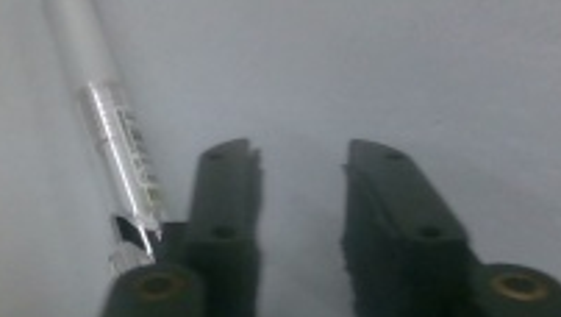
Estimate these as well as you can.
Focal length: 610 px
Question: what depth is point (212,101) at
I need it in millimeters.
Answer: 137 mm

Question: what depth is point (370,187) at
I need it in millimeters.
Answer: 87 mm

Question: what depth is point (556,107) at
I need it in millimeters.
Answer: 134 mm

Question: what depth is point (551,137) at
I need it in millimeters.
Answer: 131 mm

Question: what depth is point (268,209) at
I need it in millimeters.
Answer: 126 mm

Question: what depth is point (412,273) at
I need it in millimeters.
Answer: 74 mm

